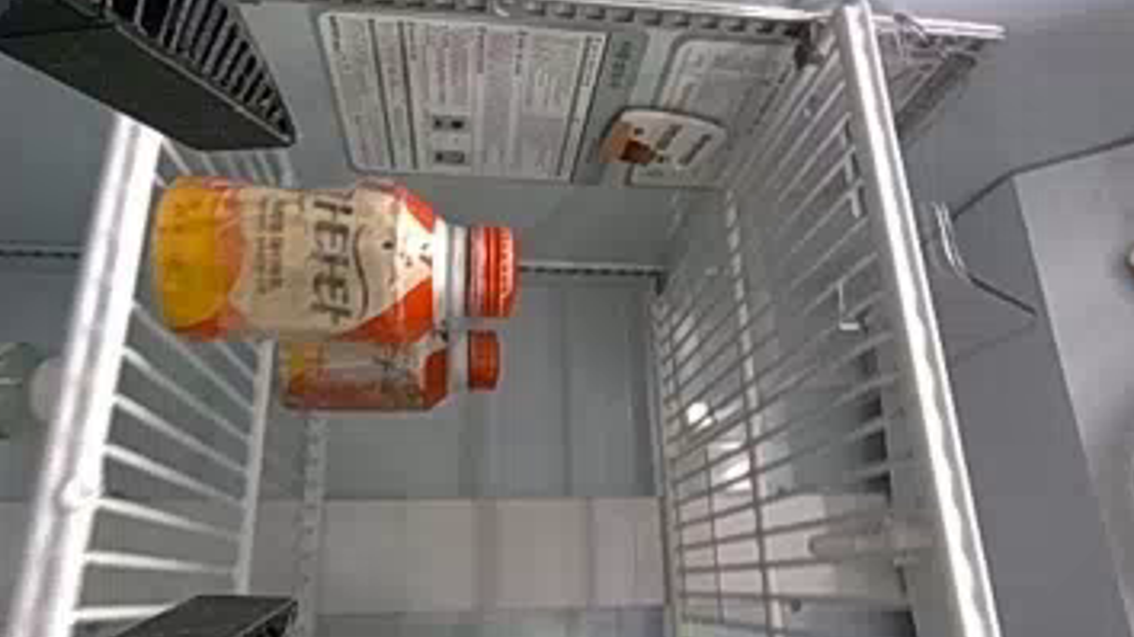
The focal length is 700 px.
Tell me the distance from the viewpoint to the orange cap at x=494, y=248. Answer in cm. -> 26.8 centimeters.
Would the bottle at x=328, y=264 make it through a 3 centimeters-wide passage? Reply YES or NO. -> NO
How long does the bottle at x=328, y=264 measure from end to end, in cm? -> My estimate is 12.6 centimeters.
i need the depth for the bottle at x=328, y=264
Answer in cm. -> Somewhere near 24.6 centimeters.
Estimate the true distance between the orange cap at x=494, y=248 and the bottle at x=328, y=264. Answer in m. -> Roughly 0.062 meters in a straight line.
